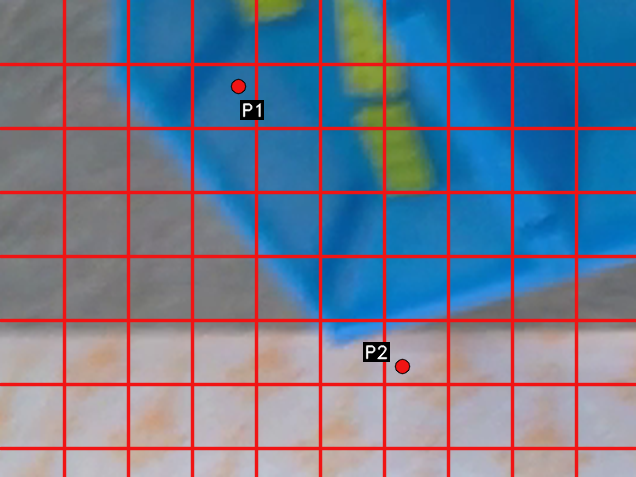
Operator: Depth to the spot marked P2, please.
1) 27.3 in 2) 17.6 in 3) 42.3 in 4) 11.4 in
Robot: 1) 27.3 in
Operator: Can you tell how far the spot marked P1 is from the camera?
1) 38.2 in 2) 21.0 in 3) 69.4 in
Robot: 2) 21.0 in
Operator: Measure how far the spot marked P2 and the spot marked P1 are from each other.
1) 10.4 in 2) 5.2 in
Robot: 1) 10.4 in
